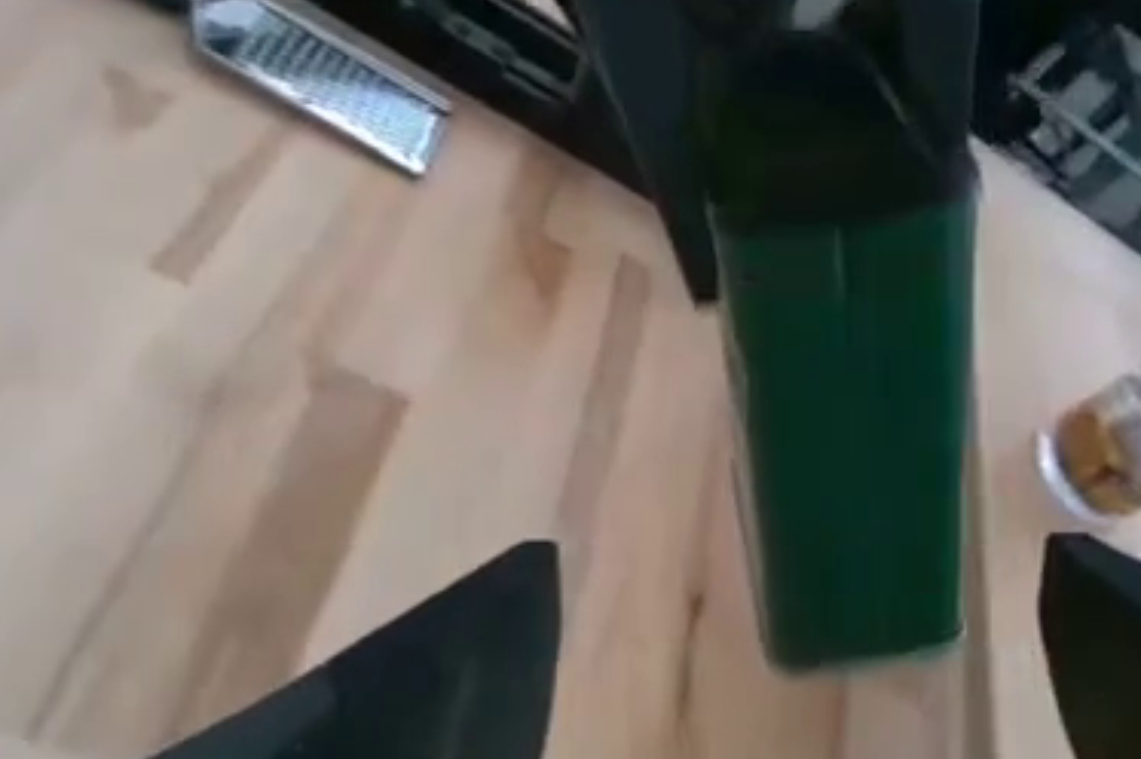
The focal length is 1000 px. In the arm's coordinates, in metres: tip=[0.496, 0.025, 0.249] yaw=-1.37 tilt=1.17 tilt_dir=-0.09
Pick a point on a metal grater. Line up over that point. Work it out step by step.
Metal grater: at (371, 102)
Where the gripper would land: below the picture
Offset right in the picture ≈ -0.056 m
Offset up in the picture ≈ 0.355 m
Picture right, in the arm's axes = (cos(yaw), sin(yaw)) = (cos(-1.37), sin(-1.37)) = (0.199, -0.980)
Picture up, in the arm's axes = (-sin(yaw), cos(yaw)) = (0.980, 0.199)
Move = offset right × picture right + offset up × picture up = -0.056 × (0.199, -0.980) + 0.355 × (0.980, 0.199) = (0.337, 0.126) m
Goal = tip + move = (0.496, 0.025) + (0.337, 0.126) = (0.833, 0.151) m
Distance to move = √(0.337² + 0.126²) = 0.360 m
Already lined up (within 0.02 m)? 0.360 ≥ 0.02, so no
